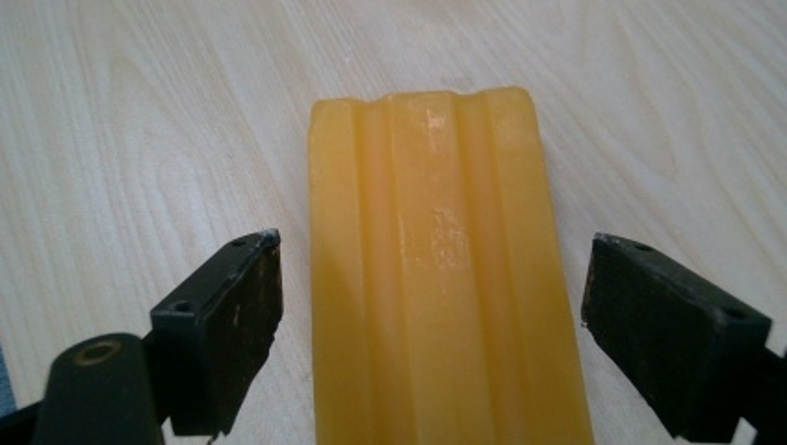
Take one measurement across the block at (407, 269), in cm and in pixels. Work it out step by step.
True span ≈ 6.9 cm
Edge pixels: (312, 273), (560, 265)
Span in the image = √((560 − 312)² + (273 − 265)²) = 248 px
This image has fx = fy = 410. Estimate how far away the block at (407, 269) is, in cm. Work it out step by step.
Depth = focal length × true span / span in the image = 410 × 6.9 / 248 = 11.4 cm
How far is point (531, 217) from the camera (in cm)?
11.5
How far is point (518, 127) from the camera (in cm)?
12.2
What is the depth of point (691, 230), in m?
0.143
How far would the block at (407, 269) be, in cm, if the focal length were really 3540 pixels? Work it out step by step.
Depth = focal length × true span / span in the image = 3540 × 6.9 / 248 = 98.5 cm
